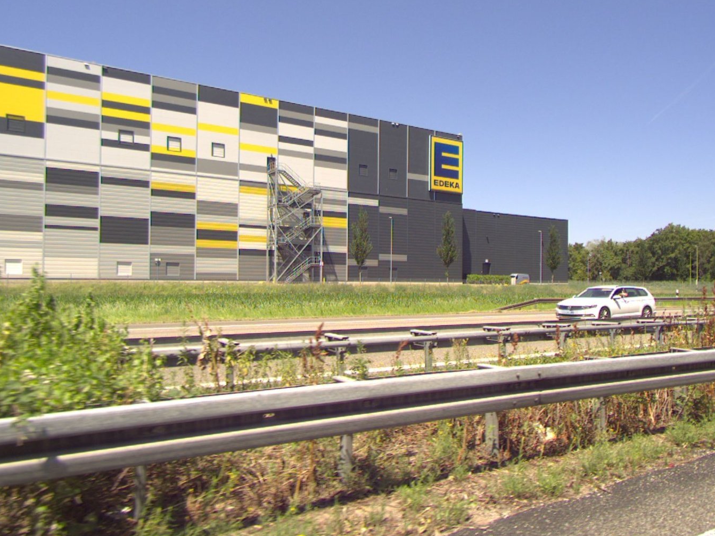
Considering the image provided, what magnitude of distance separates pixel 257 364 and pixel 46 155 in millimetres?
73162

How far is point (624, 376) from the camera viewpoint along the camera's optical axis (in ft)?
15.1

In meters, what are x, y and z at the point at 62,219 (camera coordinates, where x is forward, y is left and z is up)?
(66.45, 38.13, 5.99)

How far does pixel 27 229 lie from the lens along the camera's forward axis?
211 feet

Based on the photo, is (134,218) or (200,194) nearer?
(134,218)

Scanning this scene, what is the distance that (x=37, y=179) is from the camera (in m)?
65.0

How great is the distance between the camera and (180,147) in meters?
74.5

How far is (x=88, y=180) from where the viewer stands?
68.1 meters

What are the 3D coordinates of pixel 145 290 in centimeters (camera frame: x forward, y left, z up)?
(4506, 1848, -185)

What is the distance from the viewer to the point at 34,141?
213 feet

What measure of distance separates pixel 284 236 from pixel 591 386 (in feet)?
250

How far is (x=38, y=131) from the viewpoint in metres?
65.2

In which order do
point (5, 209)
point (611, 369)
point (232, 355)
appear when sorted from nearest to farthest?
point (611, 369), point (232, 355), point (5, 209)

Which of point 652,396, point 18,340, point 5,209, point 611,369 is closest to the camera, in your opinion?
point 18,340

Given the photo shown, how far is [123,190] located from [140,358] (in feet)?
245

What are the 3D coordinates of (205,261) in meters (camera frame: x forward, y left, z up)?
(76.39, 22.45, 0.99)

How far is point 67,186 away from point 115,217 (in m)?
6.74

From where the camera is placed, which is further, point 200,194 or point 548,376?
point 200,194

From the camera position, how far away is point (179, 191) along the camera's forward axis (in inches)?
2926

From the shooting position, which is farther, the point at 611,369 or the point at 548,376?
the point at 611,369

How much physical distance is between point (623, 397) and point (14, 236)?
7416 cm

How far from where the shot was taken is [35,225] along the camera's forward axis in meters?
64.9

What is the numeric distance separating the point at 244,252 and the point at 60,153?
27439 millimetres
